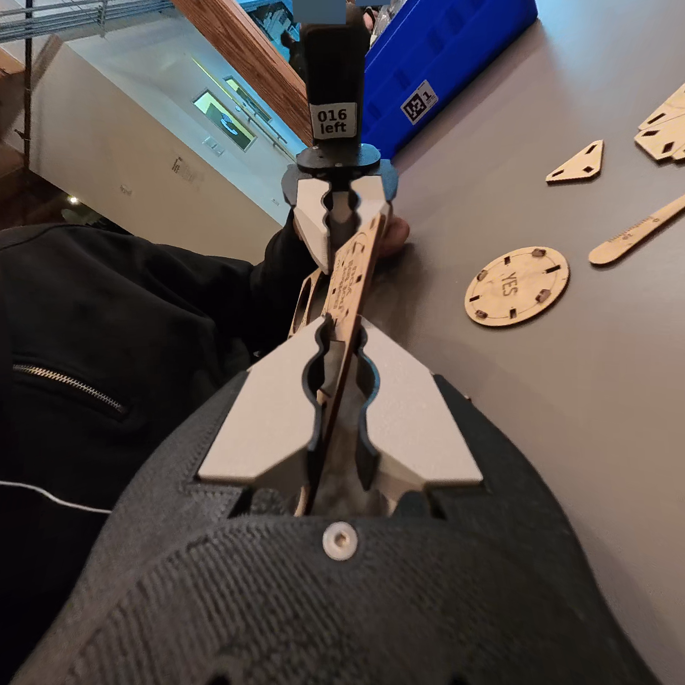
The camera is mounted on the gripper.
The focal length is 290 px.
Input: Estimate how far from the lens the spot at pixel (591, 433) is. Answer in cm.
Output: ~10.6 centimeters
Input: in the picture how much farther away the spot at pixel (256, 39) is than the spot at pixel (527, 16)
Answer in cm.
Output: ~111.6 centimeters
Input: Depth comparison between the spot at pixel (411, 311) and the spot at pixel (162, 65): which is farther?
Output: The spot at pixel (162, 65)
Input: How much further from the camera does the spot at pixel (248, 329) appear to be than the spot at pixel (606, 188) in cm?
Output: ~27.5 centimeters
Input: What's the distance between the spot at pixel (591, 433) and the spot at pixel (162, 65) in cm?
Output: ~507.3 centimeters
